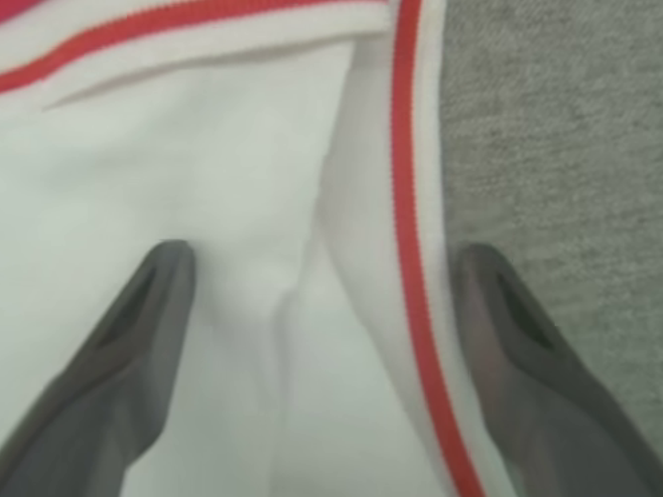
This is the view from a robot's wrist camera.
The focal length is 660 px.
How far off is pixel x=550, y=278 from whoever took this picture?
10.3 centimeters.
Estimate the true distance between pixel x=314, y=490 and pixel x=580, y=321.
4.8 centimeters.
What distance separates pixel x=297, y=67 from the camera?
10.2 centimeters.
